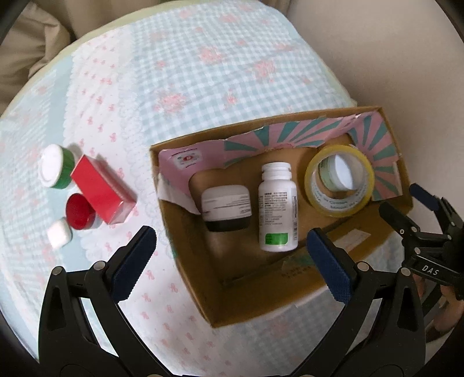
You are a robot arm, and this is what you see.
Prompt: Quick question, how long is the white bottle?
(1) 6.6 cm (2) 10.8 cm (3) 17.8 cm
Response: 2

